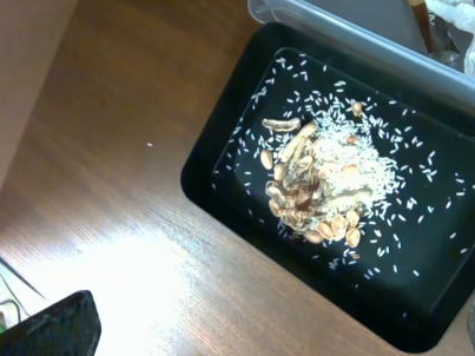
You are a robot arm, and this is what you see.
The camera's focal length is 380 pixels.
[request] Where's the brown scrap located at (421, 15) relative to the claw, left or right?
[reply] Right.
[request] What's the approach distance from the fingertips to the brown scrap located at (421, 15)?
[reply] About 27.1 cm.
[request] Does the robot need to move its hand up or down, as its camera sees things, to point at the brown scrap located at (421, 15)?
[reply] Up.
